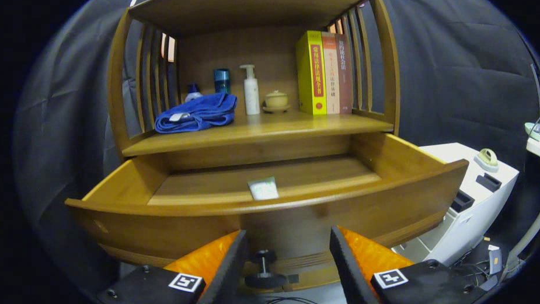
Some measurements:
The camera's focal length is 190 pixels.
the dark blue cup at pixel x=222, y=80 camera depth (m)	0.566
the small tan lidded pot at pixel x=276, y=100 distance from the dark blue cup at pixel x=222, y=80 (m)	0.195
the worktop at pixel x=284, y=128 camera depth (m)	0.339
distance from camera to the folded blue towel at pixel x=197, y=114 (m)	0.405
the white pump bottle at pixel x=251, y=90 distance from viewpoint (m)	0.587
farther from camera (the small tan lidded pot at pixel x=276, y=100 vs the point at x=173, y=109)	small tan lidded pot at pixel x=276, y=100
